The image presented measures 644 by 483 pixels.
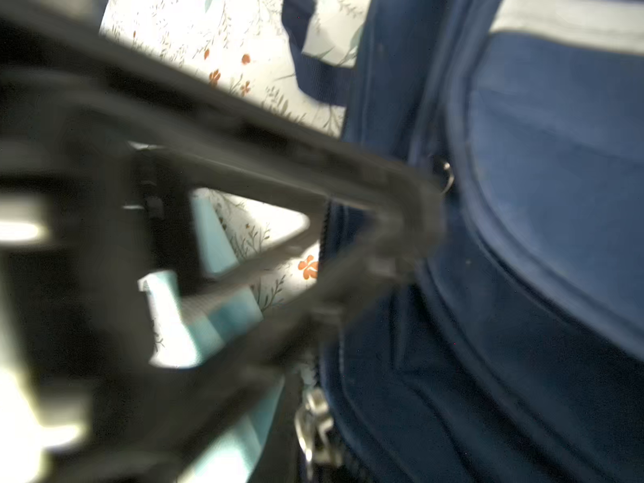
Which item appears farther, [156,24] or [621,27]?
[156,24]

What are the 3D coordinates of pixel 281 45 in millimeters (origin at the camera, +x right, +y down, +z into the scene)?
(-34, -152, 219)

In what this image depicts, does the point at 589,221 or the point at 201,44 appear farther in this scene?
the point at 201,44

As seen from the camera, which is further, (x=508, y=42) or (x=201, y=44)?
(x=201, y=44)

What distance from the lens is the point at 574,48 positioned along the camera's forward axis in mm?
91

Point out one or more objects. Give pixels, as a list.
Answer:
- small metal ring (447, 176)

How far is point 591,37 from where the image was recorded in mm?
89

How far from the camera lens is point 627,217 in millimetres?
83

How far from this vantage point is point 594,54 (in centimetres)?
8.8

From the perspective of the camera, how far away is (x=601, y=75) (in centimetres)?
8.7

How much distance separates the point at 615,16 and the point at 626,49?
0.011 metres

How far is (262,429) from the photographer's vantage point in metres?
0.125

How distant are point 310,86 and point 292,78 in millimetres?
21

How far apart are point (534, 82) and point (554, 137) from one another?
0.019 meters

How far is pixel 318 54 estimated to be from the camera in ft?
0.655

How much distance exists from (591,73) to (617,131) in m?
0.019

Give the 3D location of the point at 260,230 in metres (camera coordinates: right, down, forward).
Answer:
(-0.049, -0.008, 0.211)

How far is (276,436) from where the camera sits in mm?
66
